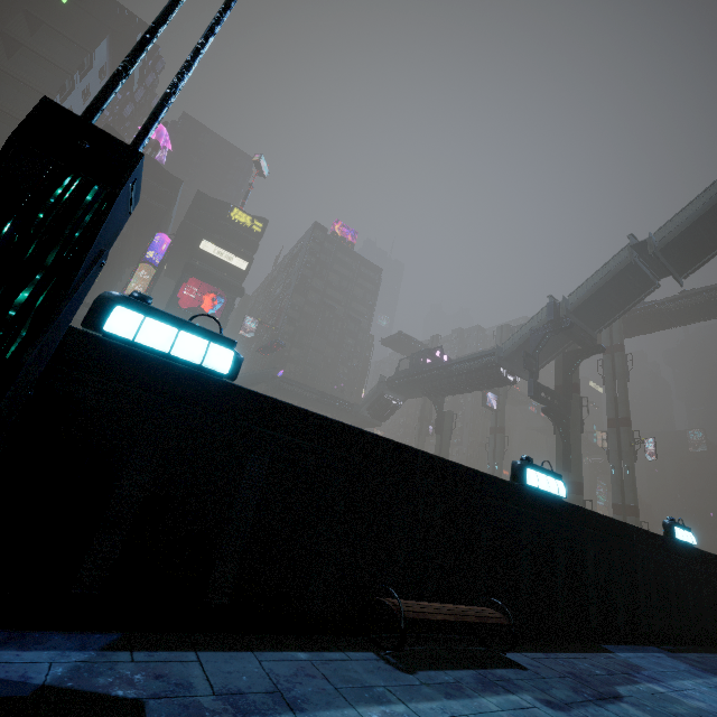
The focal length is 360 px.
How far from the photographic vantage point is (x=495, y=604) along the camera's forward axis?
459 centimetres

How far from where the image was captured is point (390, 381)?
48781mm

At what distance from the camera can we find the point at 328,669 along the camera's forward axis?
271 cm

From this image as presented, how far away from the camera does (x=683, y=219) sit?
2634 cm

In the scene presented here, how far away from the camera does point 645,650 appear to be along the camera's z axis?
5977mm

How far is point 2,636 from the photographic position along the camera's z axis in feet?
7.13

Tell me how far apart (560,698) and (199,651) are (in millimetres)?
3103

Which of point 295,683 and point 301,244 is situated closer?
point 295,683

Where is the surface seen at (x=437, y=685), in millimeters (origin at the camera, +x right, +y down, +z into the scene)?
(631, 2608, 2863)

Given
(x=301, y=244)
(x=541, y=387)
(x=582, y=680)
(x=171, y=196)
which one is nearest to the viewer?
(x=582, y=680)

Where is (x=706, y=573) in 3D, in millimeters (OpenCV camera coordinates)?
(8278, 5105, 8531)

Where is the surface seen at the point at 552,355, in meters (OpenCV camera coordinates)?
(19.25, -0.28, 35.50)

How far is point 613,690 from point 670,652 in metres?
4.22

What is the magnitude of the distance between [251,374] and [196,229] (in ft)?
89.9

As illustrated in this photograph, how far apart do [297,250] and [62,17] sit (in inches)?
1967

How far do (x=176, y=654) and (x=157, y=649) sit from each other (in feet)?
0.46

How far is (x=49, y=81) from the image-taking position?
2149 inches

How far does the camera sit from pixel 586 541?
6.03 meters

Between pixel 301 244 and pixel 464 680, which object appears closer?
pixel 464 680

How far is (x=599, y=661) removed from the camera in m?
4.64

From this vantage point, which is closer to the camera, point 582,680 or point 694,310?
point 582,680

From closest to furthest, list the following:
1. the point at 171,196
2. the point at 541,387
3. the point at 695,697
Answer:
1. the point at 695,697
2. the point at 541,387
3. the point at 171,196

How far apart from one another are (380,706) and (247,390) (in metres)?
2.63
